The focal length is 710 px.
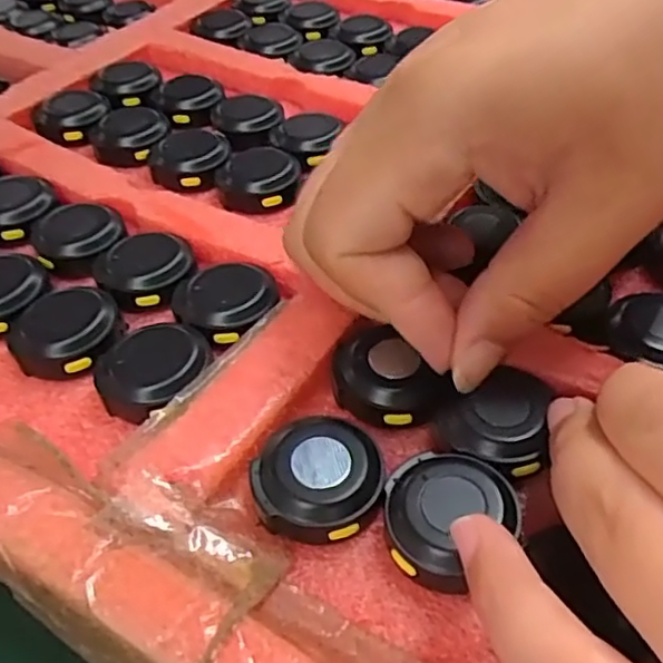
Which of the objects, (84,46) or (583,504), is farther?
(84,46)

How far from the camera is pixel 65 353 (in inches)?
7.85

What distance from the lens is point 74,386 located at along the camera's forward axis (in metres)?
0.20

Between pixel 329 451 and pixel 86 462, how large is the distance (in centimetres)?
6.5

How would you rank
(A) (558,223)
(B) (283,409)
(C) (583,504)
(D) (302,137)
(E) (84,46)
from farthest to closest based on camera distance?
(E) (84,46) → (D) (302,137) → (B) (283,409) → (A) (558,223) → (C) (583,504)

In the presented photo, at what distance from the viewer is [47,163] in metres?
0.27

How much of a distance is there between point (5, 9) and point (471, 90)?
36.2cm

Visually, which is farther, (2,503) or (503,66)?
(2,503)

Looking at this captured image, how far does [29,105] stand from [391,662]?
261mm

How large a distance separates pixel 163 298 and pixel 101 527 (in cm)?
8.0

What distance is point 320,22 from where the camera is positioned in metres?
0.35

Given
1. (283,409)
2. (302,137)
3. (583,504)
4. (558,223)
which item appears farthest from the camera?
(302,137)

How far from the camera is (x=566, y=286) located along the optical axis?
16.0 centimetres

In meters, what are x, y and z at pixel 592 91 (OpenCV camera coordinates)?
(0.052, -0.048, 0.140)

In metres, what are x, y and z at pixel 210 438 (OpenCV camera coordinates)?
(-0.030, 0.026, 0.176)

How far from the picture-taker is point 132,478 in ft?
0.55

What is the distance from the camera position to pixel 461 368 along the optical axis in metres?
0.17

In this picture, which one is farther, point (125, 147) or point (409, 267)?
point (125, 147)

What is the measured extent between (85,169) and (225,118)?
6.0 cm

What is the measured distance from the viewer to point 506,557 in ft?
0.43

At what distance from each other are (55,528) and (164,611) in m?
0.03

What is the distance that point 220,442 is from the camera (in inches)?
6.91

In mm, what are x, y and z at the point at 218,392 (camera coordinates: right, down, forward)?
(-29, 16, 185)
